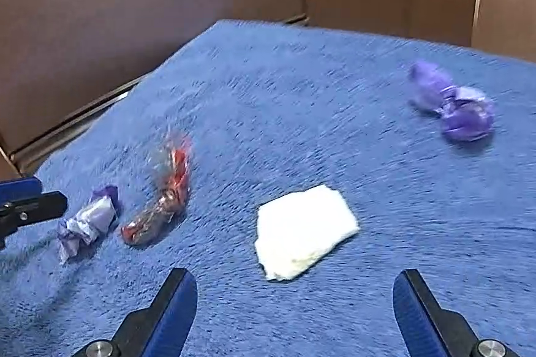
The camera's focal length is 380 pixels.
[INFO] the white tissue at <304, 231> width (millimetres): 73
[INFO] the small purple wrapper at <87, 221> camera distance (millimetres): 274
